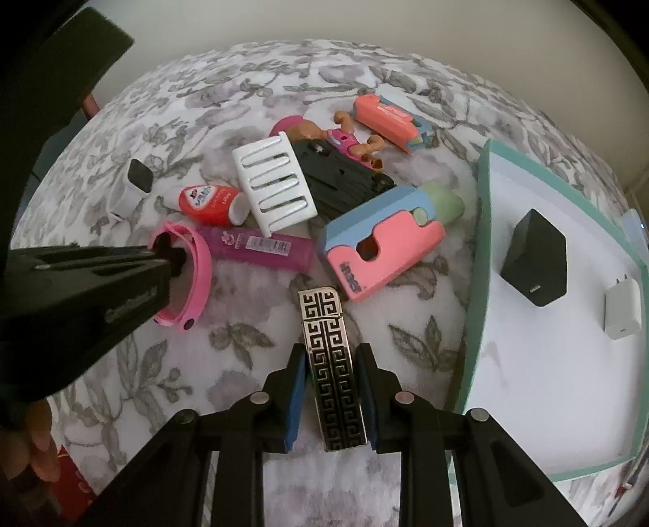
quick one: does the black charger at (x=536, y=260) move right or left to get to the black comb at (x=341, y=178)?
Left.

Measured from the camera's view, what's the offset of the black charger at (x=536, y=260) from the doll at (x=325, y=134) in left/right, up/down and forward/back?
Right: 0.121m, down: 0.086m and back: 0.038m.

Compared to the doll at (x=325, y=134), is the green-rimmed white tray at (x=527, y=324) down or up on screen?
Down.

